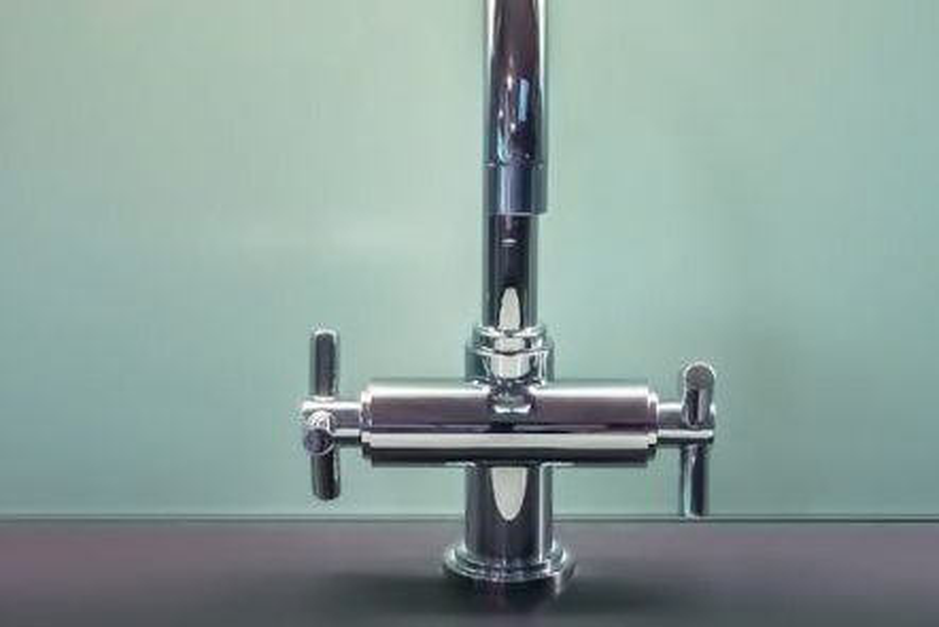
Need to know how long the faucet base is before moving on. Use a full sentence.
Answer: The physical length of the faucet base comes to roughly 4.9 centimeters.
